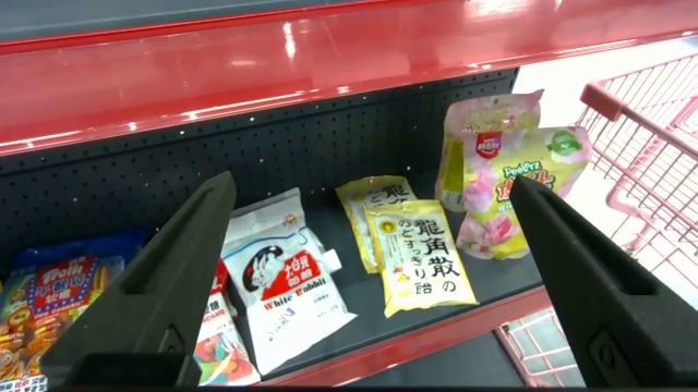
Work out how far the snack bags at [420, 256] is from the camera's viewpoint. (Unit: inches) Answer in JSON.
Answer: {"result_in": 21}
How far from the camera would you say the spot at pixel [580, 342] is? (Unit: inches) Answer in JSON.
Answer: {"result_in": 3}
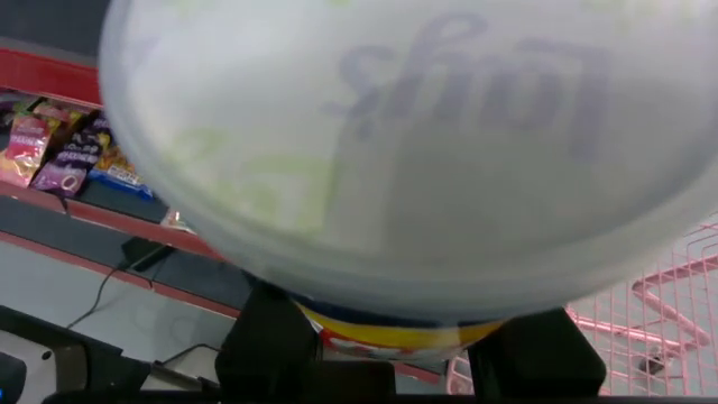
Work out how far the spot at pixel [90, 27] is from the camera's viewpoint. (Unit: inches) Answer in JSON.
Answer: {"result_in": 15}
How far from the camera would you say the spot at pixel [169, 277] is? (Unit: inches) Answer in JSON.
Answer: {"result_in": 44}
